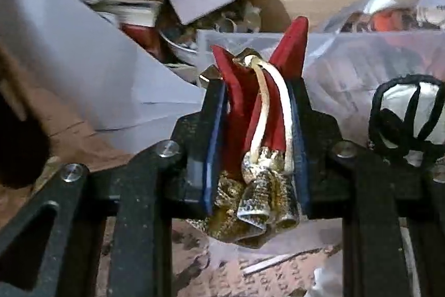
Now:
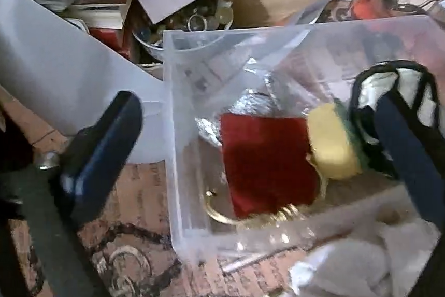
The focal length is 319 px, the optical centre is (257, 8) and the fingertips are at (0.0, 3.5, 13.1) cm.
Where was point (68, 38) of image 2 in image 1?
[98, 31]
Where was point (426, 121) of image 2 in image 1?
[441, 134]
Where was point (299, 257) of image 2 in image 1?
[320, 260]
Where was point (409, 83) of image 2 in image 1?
[428, 97]
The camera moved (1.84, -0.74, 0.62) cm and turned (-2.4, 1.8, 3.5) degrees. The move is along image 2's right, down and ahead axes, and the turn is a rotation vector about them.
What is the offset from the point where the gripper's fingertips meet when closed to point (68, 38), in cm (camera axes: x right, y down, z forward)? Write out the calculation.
Match in image 1: (98, 31)
Lens distortion: too large to triangulate
Estimated depth ≈ 21.9 cm
Right of the camera ≈ -15.0 cm
Down from the camera ≈ 2.4 cm
From the fingertips = (right, down, depth) − fingertips = (-15.0, 2.4, 21.9) − (0.0, 3.5, 13.1) = (-15.0, -1.1, 8.8) cm
Between the fingers? no
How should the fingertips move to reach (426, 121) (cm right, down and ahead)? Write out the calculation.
Match in image 1: (441, 134)
Lens distortion: too large to triangulate
Estimated depth ≈ 24.6 cm
Right of the camera ≈ 15.3 cm
Down from the camera ≈ 10.2 cm
From the fingertips = (right, down, depth) − fingertips = (15.3, 10.2, 24.6) − (0.0, 3.5, 13.1) = (15.3, 6.7, 11.5) cm
Between the fingers? no
